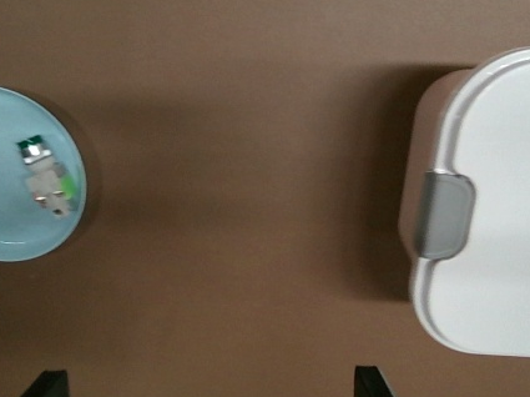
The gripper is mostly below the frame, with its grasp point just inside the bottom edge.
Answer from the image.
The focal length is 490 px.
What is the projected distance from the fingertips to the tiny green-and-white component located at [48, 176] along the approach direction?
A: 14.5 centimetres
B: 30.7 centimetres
B
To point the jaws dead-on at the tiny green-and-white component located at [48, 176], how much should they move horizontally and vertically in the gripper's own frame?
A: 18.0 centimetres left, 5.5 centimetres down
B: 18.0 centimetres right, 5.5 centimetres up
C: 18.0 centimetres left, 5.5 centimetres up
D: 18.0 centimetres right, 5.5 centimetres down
C
